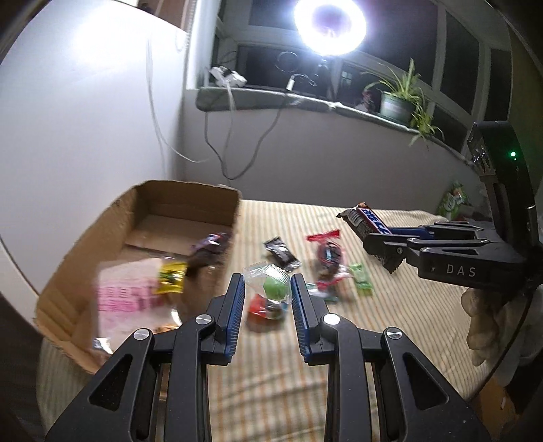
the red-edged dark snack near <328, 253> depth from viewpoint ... 25.5 centimeters
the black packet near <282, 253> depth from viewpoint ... 27.3 centimeters
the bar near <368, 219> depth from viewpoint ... 17.5 centimeters
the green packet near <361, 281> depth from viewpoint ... 25.4 centimeters
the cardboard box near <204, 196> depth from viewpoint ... 28.9 centimeters
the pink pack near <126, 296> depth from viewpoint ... 15.0 centimeters
